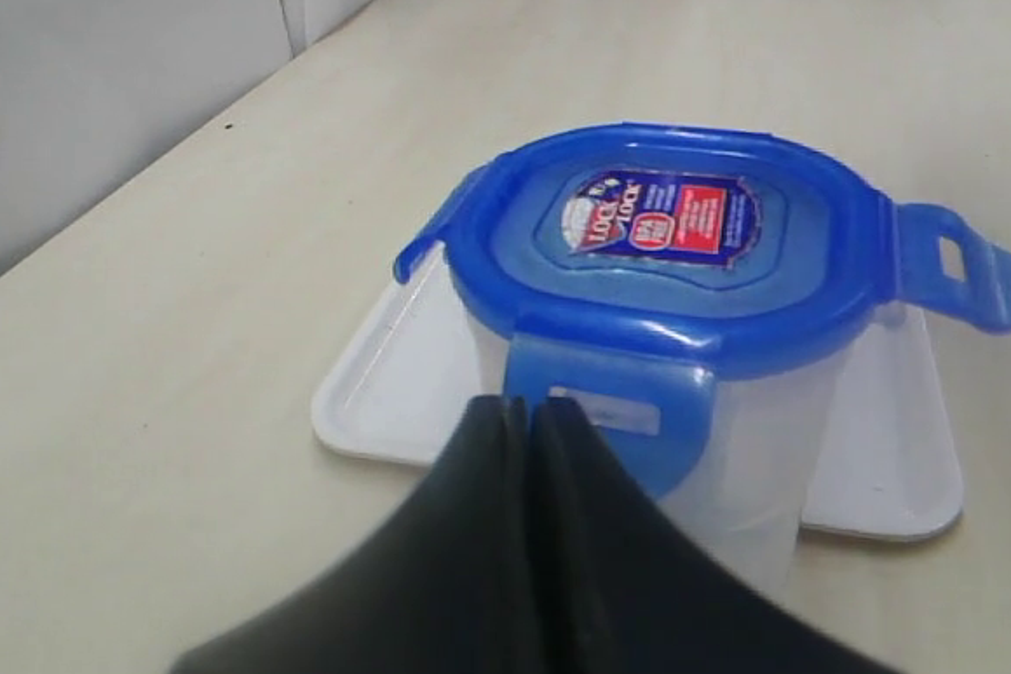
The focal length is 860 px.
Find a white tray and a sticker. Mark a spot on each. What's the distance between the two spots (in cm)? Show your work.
White tray: pixel (389, 404), depth ≈ 37.9 cm
Sticker: pixel (633, 213), depth ≈ 16.7 cm
Offset across the image ≈ 10.9 cm
Depth offset = 37.9 - 16.7 = 21.2 cm
Straight-line distance = √(offset across the image² + depth offset²) = √(10.9² + 21.2²) = 23.8 cm
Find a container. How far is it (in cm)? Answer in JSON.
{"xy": [680, 279], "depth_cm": 14.8}
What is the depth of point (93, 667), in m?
0.283
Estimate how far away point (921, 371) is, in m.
0.376
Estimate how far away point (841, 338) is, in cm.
13.6
